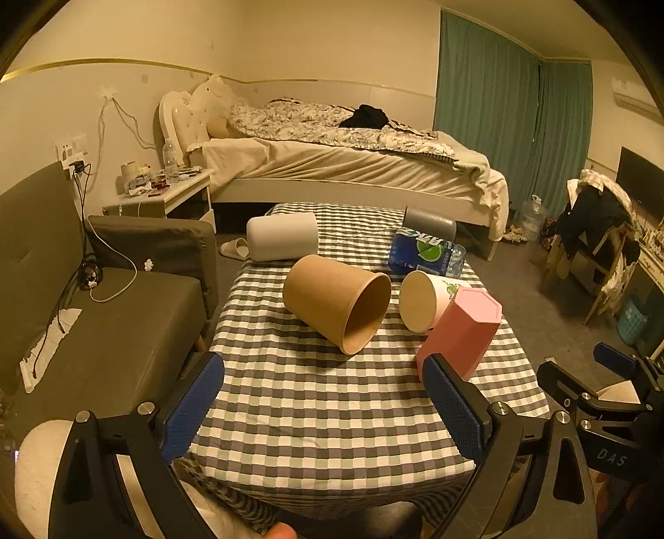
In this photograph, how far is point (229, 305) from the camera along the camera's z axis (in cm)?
30.7

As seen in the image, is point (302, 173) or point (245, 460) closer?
point (245, 460)

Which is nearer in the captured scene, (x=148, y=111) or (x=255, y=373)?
(x=255, y=373)

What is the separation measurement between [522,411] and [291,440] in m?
0.247

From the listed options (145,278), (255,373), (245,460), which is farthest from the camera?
(145,278)

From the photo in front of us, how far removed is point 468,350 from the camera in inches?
7.48

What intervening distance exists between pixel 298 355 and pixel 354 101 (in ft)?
9.076

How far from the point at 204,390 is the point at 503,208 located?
5.646ft

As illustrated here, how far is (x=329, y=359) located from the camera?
25.4 cm

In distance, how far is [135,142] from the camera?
0.881 metres

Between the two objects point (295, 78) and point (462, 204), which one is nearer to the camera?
point (462, 204)

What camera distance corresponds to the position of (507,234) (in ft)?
5.880

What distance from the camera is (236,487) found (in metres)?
0.147

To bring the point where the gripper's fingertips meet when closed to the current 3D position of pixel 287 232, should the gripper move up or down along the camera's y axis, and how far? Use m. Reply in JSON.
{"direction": "up", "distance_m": 0.108}

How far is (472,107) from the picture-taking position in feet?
6.666

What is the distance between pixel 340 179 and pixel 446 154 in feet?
1.975

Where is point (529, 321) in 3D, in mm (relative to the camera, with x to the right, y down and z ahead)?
(1112, 203, 1029)

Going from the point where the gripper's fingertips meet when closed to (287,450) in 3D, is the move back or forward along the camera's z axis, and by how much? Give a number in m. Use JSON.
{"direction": "forward", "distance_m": 0.044}

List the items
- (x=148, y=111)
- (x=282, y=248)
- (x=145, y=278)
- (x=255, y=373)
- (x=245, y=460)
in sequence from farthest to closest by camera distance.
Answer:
(x=148, y=111) → (x=145, y=278) → (x=282, y=248) → (x=255, y=373) → (x=245, y=460)

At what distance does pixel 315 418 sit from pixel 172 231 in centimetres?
67.3

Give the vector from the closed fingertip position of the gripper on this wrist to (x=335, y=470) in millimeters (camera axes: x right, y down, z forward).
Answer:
(11, 112, 32)

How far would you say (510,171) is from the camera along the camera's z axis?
241.2cm

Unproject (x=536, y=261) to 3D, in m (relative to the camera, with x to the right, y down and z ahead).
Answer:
(1.835, -0.195, 1.615)

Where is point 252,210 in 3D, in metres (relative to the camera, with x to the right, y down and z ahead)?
(-0.466, -0.497, 1.621)

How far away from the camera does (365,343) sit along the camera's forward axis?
272 millimetres

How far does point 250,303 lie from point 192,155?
1.348 meters

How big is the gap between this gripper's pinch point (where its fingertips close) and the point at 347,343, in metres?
0.142
